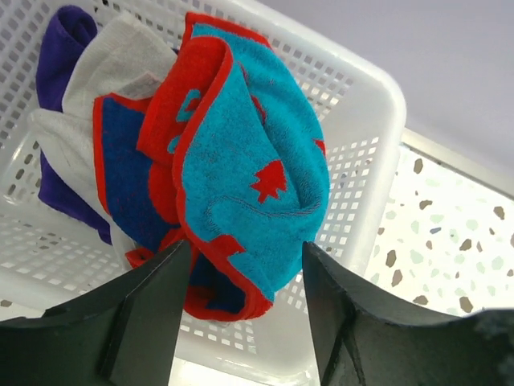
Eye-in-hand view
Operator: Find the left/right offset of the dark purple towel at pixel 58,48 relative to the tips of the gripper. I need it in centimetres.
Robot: 17.1 cm left
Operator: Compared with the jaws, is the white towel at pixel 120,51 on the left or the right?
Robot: left
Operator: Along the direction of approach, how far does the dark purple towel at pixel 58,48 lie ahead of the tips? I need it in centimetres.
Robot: ~20.0 cm
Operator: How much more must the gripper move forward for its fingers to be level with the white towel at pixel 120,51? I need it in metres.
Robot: ~0.172 m
